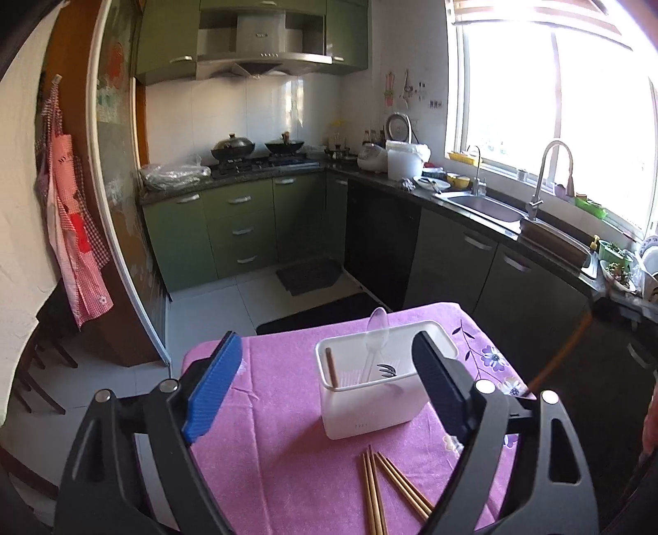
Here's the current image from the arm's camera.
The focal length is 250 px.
1. The sink at column 485, row 206 is less than 3000 millimeters from camera, true? Reply YES or NO.
YES.
2. Distance of the dark floor mat at column 309, row 276 from the lens in millimeters?
1891 millimeters.
3. I'm wondering how far the black fork at column 387, row 371 is from the pink flowered tablecloth at column 284, row 461. (in millimeters)
190 millimeters.
